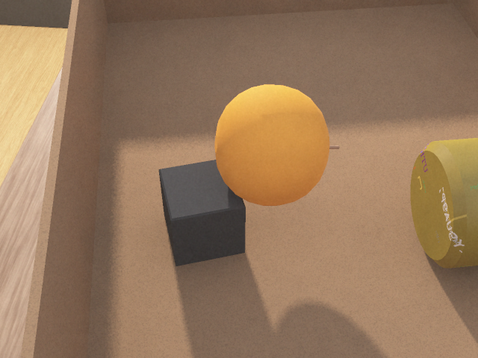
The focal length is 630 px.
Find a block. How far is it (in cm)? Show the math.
Position in the image: (202, 213)
Edges: (195, 163), (214, 258)
Apparent size = √((214 - 195)² + (258 - 163)²) = 97 px
Physical size ≈ 7.0 cm
Depth = focal length × physical size / apparent size = 630 × 7.0 / 97 = 45.5 cm
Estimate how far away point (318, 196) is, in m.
0.50
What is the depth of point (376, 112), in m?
0.58
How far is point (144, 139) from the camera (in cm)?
55.2
